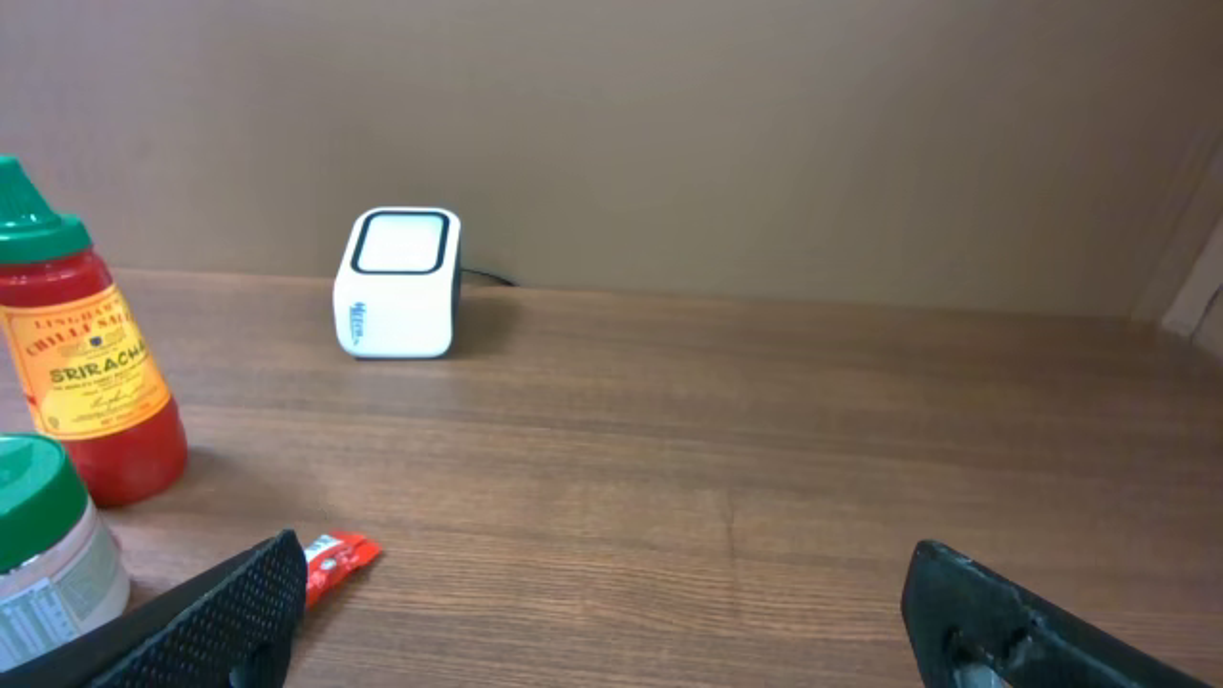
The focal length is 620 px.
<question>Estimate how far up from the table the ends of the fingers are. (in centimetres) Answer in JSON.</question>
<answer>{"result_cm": 17.6}</answer>
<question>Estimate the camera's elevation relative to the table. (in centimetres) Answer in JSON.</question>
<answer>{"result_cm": 25.2}</answer>
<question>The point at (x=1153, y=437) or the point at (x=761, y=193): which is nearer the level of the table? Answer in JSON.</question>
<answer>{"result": "point at (x=1153, y=437)"}</answer>
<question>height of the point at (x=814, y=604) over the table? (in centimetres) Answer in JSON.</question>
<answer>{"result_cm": 0.0}</answer>
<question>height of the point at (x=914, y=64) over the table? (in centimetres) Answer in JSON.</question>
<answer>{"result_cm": 22.5}</answer>
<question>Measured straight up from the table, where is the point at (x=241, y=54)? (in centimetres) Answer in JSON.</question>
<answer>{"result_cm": 20.5}</answer>
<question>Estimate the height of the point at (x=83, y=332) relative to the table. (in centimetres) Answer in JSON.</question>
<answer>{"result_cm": 10.4}</answer>
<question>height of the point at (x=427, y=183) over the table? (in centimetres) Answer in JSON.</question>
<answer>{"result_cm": 9.8}</answer>
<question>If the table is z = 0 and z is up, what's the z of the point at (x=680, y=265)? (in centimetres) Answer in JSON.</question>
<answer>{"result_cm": 3.0}</answer>
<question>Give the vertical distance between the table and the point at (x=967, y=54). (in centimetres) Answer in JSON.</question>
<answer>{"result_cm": 23.4}</answer>
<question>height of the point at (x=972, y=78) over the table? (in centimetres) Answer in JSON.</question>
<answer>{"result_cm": 21.6}</answer>
